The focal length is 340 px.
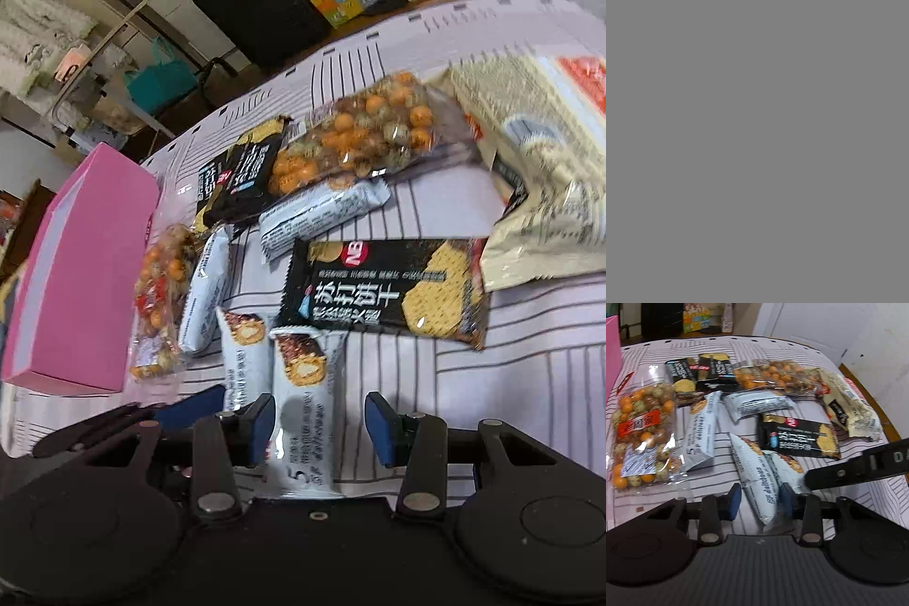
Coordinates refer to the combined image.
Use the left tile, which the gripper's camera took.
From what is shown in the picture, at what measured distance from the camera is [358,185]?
0.213 m

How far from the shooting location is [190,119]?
134.5cm

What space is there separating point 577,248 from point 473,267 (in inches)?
2.24

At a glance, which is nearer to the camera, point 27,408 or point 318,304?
point 318,304

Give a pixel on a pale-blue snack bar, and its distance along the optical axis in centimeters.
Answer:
(304, 396), 17.7 centimeters

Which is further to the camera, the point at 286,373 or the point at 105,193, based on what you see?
the point at 105,193

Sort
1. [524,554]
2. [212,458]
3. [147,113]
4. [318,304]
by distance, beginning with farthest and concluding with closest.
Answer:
[147,113]
[318,304]
[212,458]
[524,554]

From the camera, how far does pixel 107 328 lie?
326 mm

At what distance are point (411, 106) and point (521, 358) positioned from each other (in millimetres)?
159

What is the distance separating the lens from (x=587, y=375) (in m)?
0.119

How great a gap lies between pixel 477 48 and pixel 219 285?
0.989 ft

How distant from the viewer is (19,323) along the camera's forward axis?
0.381 metres

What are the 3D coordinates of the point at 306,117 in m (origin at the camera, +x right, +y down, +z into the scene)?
(0.002, -0.148, 0.249)

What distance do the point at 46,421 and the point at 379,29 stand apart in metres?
0.750

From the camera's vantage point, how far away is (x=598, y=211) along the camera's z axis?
0.313 feet

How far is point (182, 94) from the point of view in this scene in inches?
50.12

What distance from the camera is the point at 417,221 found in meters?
0.199

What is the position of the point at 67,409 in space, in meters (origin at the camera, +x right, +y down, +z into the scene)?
(-0.348, 0.148, 0.407)
